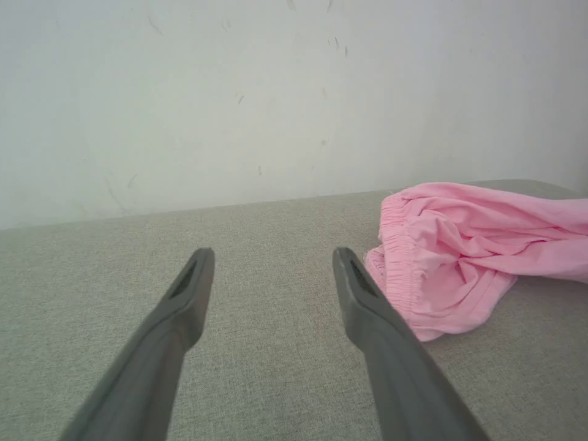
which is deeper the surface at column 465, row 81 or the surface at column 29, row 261 surface at column 465, row 81
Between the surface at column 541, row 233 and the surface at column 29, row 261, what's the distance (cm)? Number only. 49.9
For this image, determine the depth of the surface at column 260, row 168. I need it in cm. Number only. 57.7
